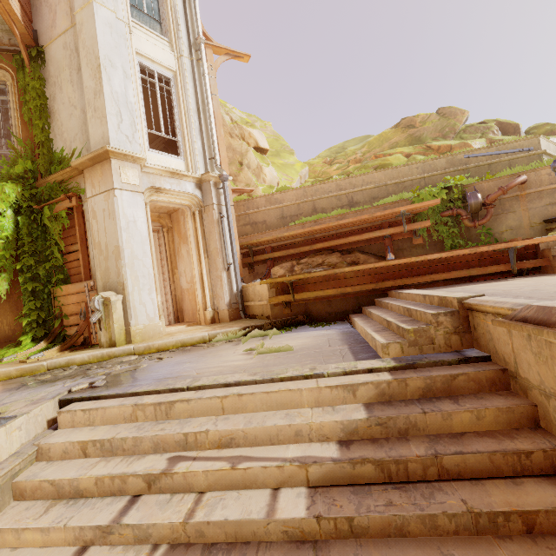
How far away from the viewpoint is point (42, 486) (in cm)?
252

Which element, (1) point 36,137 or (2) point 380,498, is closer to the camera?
(2) point 380,498

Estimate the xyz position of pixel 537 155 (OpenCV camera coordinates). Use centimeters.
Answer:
(842, -396, 902)

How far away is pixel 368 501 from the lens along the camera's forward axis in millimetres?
1976

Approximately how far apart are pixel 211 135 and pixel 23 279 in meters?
6.59

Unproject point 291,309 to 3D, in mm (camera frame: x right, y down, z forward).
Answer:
(337, 794, 6957)

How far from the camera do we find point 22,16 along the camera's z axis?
743 centimetres

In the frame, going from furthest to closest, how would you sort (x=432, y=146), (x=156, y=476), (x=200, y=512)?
(x=432, y=146), (x=156, y=476), (x=200, y=512)

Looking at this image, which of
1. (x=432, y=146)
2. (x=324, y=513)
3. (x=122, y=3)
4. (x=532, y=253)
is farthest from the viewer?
(x=432, y=146)

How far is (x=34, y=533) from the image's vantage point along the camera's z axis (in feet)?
7.18

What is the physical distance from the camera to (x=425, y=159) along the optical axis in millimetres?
10008

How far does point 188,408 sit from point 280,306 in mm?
4290

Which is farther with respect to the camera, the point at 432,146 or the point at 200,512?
the point at 432,146

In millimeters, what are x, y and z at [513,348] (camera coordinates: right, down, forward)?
(2081, 625, 2453)

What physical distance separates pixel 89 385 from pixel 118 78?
7.37 m

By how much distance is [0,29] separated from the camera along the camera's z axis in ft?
24.8

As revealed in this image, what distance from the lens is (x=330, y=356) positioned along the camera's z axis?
12.0 ft

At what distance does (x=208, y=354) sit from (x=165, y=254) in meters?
6.23

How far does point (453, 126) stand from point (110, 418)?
948 inches

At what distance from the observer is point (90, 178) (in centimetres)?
675

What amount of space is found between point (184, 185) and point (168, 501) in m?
7.69

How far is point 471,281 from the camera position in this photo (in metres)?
5.81
